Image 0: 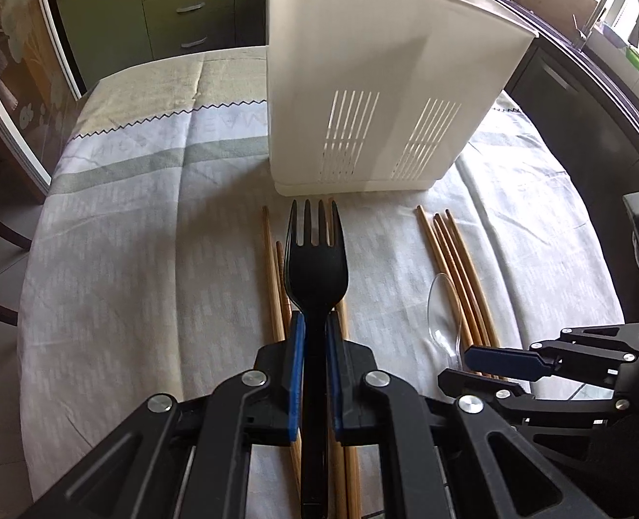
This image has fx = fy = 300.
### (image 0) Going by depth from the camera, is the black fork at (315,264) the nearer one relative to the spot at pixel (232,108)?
yep

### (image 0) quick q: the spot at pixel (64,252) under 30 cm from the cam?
yep

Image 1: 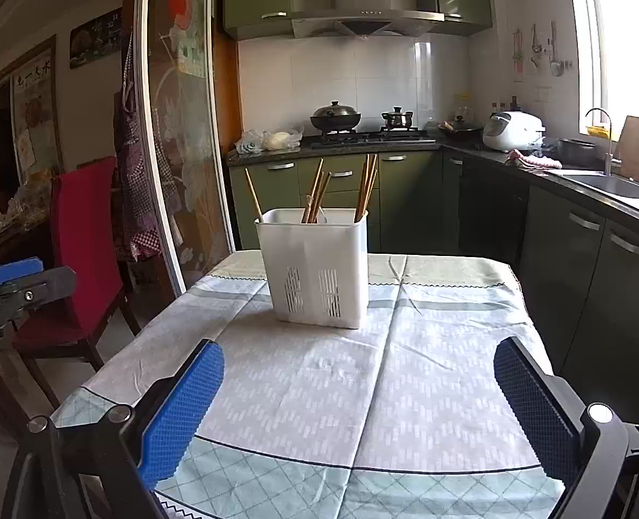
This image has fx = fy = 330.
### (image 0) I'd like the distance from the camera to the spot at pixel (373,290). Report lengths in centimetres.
Maybe 19.2 cm.

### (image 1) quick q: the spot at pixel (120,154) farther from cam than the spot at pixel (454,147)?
nope

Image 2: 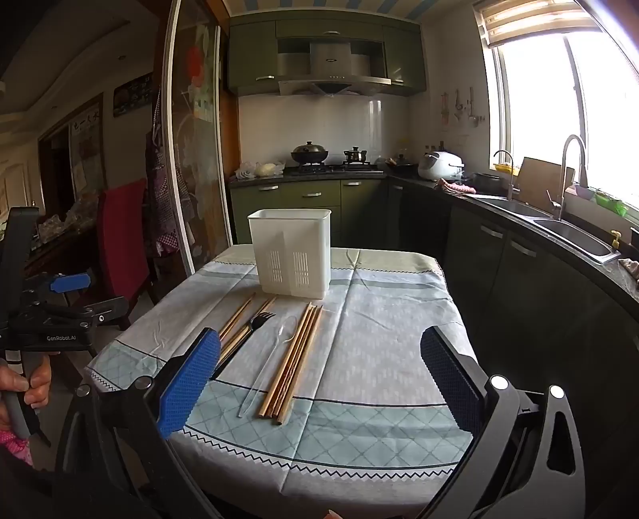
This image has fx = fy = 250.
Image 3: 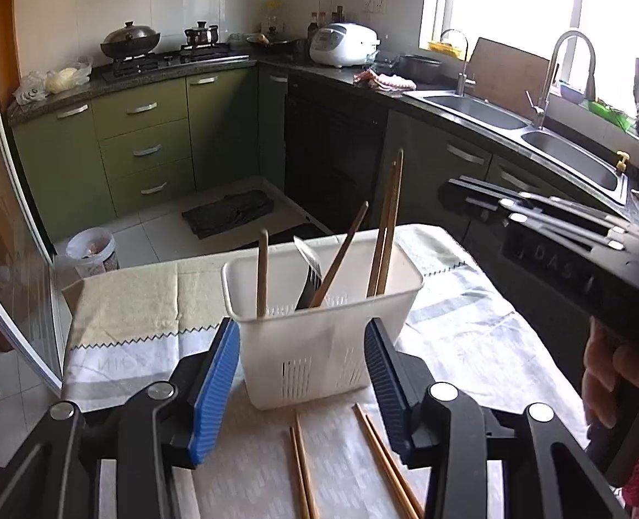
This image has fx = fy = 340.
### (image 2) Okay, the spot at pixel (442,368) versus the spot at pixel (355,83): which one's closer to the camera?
The spot at pixel (442,368), by the look of it.

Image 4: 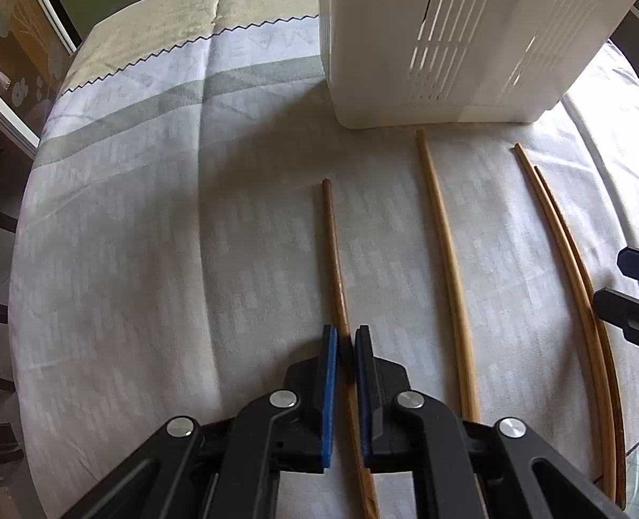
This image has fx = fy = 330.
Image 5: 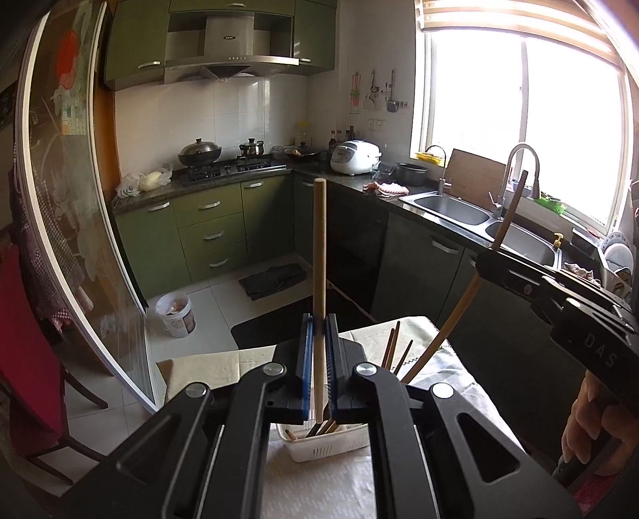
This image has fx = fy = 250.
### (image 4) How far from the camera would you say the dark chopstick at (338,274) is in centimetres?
Somewhere near 13.5 cm.

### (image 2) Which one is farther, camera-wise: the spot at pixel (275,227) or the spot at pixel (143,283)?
Looks like the spot at pixel (143,283).

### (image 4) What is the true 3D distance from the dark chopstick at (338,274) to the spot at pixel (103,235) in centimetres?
They're about 12.3 cm apart.

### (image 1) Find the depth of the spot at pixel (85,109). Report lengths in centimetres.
About 210.3 cm.

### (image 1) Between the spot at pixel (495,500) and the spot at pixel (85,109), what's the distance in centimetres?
Roughly 323.6 cm in a straight line.

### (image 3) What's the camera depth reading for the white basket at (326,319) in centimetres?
That's 22.5 cm.

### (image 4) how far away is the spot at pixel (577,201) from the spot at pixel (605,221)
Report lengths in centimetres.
They're about 2.5 cm apart.

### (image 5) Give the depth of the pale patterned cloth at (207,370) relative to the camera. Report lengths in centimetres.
The depth is 42.0 cm.

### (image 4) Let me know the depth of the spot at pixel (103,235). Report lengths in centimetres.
About 14.4 cm from the camera.

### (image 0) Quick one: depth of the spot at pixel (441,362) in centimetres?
It's about 17.7 cm away.

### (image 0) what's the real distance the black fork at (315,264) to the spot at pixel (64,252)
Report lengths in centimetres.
Around 20.0 cm.

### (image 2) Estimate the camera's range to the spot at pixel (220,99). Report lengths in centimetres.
Around 150.4 cm.

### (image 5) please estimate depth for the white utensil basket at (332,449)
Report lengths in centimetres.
I'd say 25.4 cm.

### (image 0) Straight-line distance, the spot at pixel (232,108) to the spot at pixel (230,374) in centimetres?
The distance is about 22.9 cm.

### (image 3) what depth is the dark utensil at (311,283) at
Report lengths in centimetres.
The camera is 26.1 cm from the dark utensil at (311,283).

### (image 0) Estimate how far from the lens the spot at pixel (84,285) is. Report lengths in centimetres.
About 16.4 cm from the camera.

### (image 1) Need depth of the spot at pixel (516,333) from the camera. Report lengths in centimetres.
Roughly 38.6 cm.

